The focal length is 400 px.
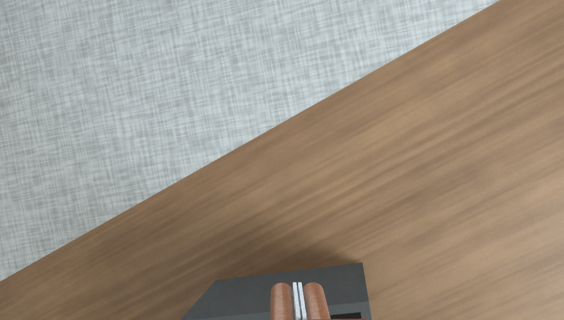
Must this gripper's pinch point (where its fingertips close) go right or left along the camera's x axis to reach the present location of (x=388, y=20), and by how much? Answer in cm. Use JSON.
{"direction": "right", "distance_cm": 6.3}

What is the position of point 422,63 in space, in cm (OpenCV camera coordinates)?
(9.2, -6.3, 26.3)

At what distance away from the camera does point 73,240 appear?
12.10 inches

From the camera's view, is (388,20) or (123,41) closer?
(388,20)

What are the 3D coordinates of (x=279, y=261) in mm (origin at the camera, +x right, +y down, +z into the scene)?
(-2, 71, 284)

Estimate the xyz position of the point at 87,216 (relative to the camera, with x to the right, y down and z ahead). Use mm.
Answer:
(-147, 42, 305)

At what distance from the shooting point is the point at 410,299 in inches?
10.72

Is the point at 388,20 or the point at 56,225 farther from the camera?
the point at 56,225

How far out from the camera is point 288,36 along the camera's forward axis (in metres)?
0.276

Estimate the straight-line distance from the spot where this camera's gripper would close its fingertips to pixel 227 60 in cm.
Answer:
17.3

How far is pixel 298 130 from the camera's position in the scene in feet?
0.911

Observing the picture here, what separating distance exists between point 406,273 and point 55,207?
0.860 feet

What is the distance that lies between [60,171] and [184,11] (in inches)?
6.01

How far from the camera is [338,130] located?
0.898 ft

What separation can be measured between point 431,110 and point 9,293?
0.345 m

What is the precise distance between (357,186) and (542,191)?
0.116 meters

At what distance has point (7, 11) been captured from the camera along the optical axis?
0.306 meters

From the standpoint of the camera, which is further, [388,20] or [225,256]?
[225,256]

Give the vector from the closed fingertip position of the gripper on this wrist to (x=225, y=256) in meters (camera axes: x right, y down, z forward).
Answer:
(-0.047, 0.006, 0.107)

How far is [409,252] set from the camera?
271mm

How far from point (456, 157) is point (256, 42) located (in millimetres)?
154

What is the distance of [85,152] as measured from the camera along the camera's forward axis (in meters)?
0.302

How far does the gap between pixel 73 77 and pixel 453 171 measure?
10.97 inches

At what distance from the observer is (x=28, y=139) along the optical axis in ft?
1.013
